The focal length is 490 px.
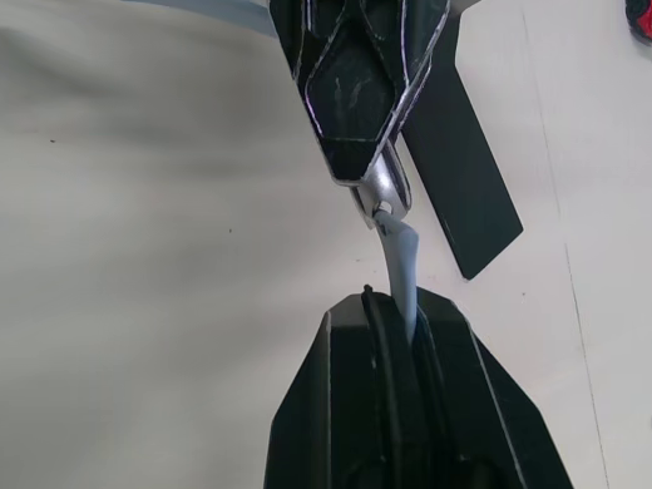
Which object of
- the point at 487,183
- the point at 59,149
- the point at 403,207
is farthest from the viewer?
the point at 487,183

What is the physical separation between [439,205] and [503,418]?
0.652 ft

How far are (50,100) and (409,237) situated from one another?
0.135 meters

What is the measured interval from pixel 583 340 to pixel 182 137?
0.284 meters

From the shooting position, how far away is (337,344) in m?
0.072

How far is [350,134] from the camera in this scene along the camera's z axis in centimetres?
7.8

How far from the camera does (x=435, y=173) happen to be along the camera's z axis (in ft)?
0.837

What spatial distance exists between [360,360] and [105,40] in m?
0.156

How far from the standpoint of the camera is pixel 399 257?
0.266 feet

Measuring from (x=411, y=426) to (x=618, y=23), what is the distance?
49.3 centimetres

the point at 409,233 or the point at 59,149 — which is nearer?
the point at 409,233

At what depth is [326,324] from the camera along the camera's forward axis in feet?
0.253

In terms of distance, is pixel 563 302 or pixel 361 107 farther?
pixel 563 302

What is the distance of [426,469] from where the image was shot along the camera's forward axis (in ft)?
0.197

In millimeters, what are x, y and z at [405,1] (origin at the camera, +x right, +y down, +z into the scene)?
(12, -37, 74)

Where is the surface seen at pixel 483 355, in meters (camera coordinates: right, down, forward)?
(0.023, 0.016, 0.071)

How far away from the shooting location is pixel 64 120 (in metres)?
0.159

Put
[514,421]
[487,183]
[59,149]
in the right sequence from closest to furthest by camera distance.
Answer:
[514,421] < [59,149] < [487,183]

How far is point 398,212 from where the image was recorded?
3.66 inches

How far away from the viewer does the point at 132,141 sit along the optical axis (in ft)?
0.557

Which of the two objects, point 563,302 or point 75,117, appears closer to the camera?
point 75,117

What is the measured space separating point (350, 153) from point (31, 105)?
0.412ft

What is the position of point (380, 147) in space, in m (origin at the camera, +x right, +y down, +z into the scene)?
(0.009, -0.016, 0.079)
